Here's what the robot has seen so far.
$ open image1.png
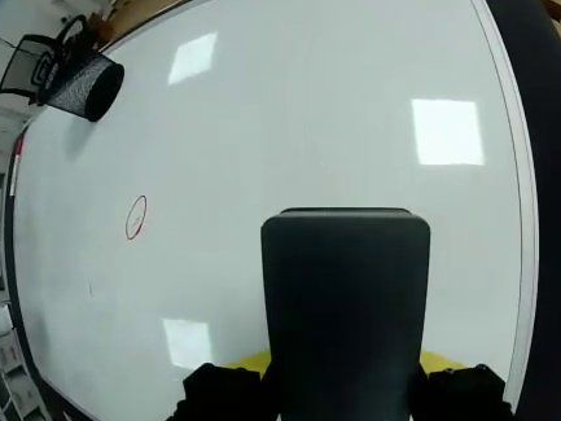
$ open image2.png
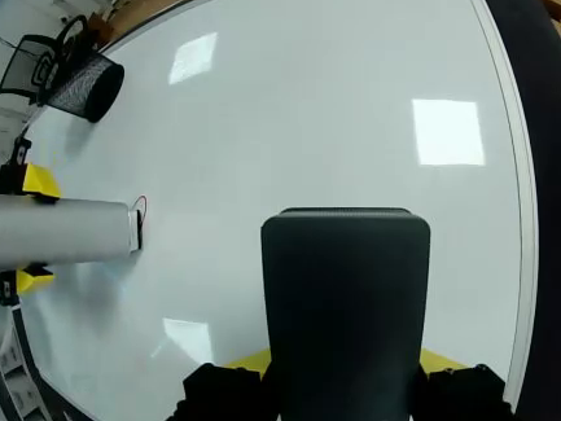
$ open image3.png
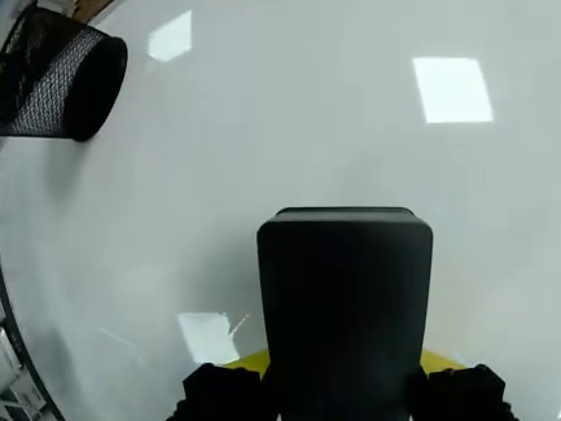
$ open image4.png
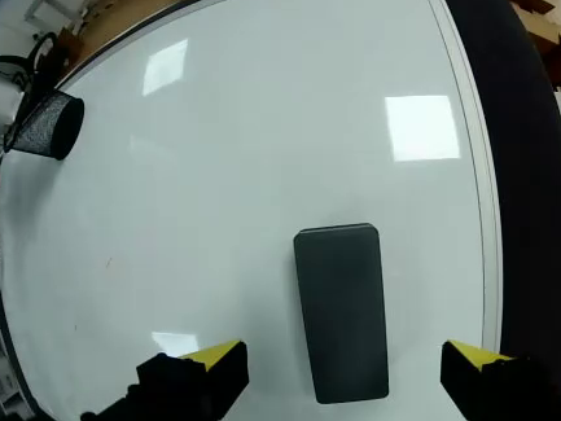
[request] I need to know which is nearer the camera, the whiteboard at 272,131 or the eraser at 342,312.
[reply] the eraser
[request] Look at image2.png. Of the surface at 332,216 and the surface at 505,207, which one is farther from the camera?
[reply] the surface at 505,207
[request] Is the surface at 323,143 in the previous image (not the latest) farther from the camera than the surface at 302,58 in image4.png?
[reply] no
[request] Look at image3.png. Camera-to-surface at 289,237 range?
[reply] around 7.7 centimetres
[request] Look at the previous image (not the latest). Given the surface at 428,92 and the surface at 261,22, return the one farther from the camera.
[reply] the surface at 261,22
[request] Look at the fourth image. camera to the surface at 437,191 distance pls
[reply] around 16.4 centimetres
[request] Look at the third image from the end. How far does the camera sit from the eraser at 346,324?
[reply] around 7.4 centimetres
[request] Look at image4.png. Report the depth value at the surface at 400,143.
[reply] around 17.3 centimetres
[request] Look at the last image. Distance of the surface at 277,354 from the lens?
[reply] around 18.5 centimetres
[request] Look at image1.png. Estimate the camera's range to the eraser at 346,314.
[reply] around 7.5 centimetres
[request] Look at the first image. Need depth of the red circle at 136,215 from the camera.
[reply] around 24.4 centimetres
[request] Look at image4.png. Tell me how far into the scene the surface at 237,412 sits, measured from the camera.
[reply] around 19.1 centimetres
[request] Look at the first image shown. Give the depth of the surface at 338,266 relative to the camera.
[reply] around 7.6 centimetres
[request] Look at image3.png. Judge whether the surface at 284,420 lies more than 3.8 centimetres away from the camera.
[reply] yes
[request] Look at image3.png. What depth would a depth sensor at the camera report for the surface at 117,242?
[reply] around 21.4 centimetres
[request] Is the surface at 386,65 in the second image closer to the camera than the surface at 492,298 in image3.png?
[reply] no
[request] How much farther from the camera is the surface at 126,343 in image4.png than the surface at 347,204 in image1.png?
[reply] 4.4 centimetres
